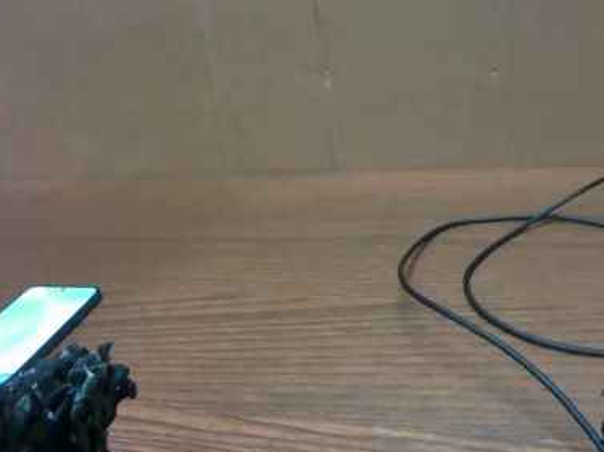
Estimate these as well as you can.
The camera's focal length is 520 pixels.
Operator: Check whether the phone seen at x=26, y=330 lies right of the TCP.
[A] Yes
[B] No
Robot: B
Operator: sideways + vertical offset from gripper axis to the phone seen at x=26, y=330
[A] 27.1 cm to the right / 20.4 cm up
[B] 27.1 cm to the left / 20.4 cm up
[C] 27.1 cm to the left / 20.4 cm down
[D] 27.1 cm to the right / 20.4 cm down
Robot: C
